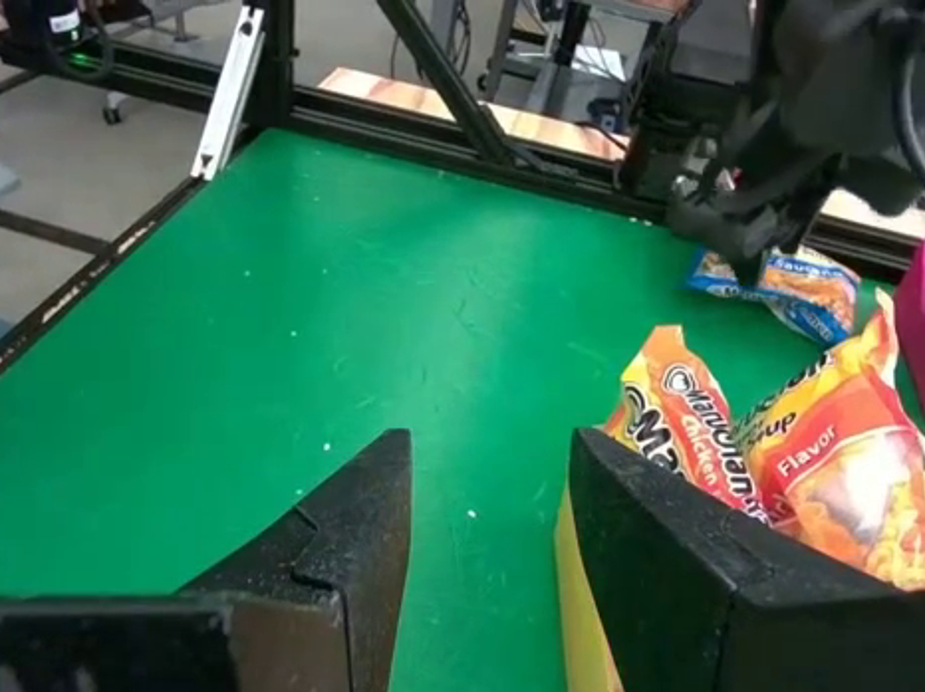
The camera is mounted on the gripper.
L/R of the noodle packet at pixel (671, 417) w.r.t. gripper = right
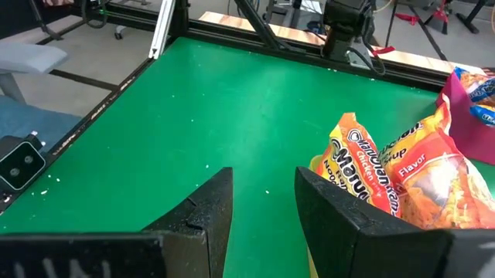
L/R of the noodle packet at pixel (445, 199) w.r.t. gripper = right
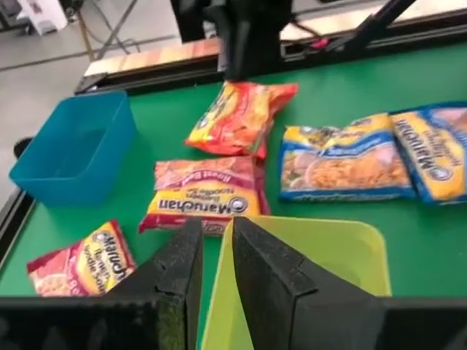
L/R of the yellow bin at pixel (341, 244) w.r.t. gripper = right
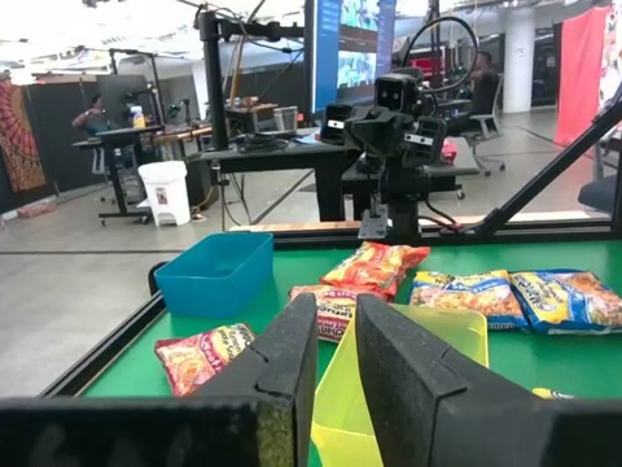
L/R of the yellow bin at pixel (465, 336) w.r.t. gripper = right
